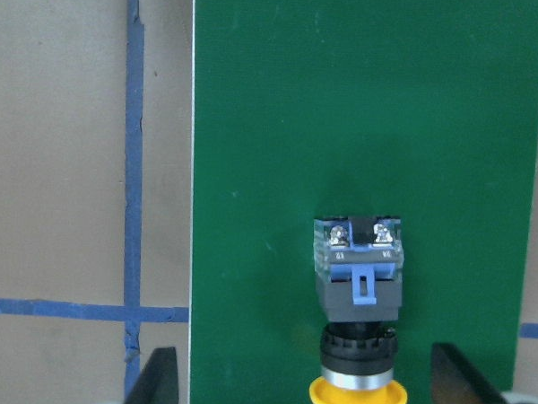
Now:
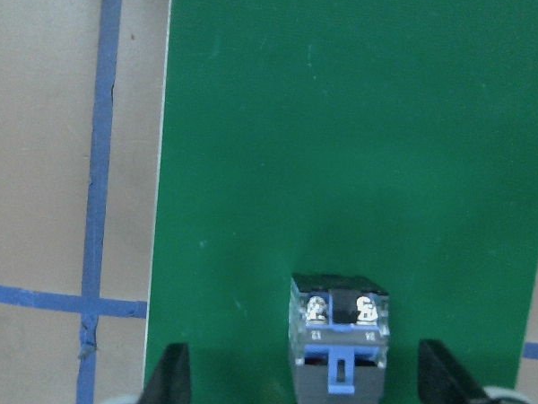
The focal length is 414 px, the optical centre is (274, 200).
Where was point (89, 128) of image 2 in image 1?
[122, 157]
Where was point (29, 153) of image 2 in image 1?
[70, 182]
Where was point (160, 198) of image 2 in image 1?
[197, 217]
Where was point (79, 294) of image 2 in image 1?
[122, 304]
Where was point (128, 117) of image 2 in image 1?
[156, 144]
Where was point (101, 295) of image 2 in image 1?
[142, 304]
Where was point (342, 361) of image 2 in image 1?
moved
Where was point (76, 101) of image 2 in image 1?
[110, 133]
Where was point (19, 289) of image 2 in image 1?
[68, 303]
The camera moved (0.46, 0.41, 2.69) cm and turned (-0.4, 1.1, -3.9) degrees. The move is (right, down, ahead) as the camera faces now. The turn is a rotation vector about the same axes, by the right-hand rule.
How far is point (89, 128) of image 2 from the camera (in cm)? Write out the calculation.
Match in image 1: (122, 157)
Lens distortion: small
Corrected for the turn = (122, 157) rotated by (0.4, -1.1, 3.9) degrees = (116, 143)
Parallax in x = 116 − 89 = 27 px
Pixels from centre = 116 − 274 = -158 px
Depth = (focal length × move right − pixels from centre × move ahead) / parallax = (414 × 0.46 − (-158) × 2.69) / 27 = (190.44 − (-425.02)) / 27 = 615.46 / 27 = 22.8 cm
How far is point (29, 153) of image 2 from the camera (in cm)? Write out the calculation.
Match in image 1: (70, 182)
Lens distortion: small
Corrected for the turn = (70, 182) rotated by (0.4, -1.1, 3.9) degrees = (62, 165)
Parallax in x = 62 − 29 = 33 px
Pixels from centre = 62 − 274 = -212 px
Depth = (focal length × move right − pixels from centre × move ahead) / parallax = (414 × 0.46 − (-212) × 2.69) / 33 = (190.44 − (-570.28)) / 33 = 760.72 / 33 = 23.1 cm
